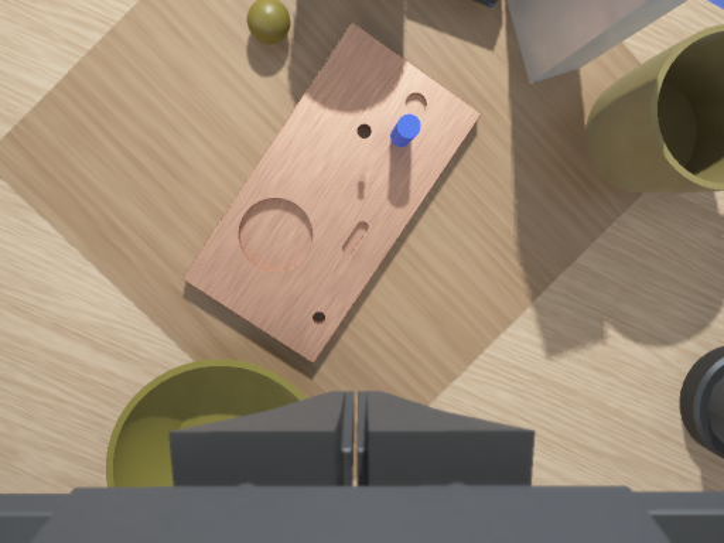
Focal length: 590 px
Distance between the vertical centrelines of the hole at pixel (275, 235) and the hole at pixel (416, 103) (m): 0.138
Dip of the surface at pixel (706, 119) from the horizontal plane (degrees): 85
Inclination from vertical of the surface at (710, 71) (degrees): 3
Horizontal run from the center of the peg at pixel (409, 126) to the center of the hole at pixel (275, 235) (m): 0.115
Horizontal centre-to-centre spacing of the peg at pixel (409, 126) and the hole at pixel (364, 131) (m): 0.027
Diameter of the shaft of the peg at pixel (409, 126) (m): 0.016
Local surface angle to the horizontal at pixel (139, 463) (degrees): 48
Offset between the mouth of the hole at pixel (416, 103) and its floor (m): 0.005
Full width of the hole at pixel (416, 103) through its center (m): 0.016
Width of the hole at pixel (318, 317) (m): 0.009
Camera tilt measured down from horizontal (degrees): 85
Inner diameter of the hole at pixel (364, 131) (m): 0.010
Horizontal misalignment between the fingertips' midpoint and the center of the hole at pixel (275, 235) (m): 0.061
